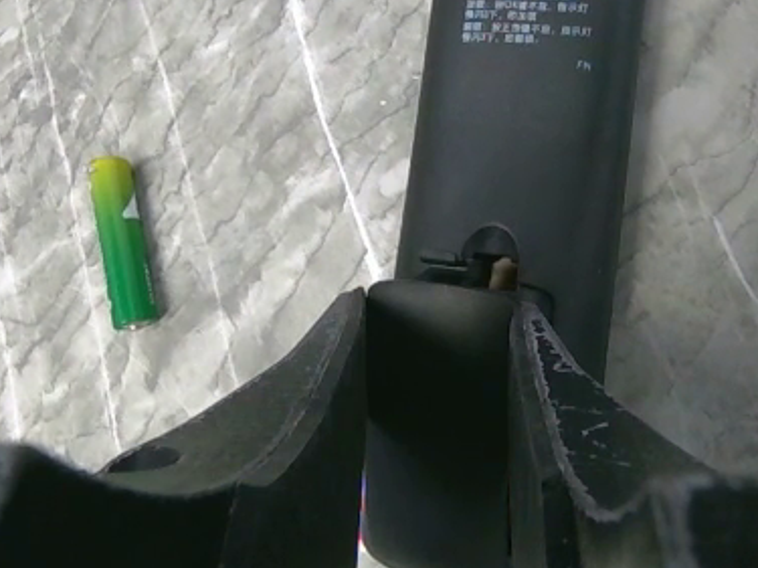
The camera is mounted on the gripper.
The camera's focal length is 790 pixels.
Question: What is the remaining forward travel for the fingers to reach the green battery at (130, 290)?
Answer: 0.027 metres.

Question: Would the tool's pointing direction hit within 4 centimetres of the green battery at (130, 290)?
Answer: No.

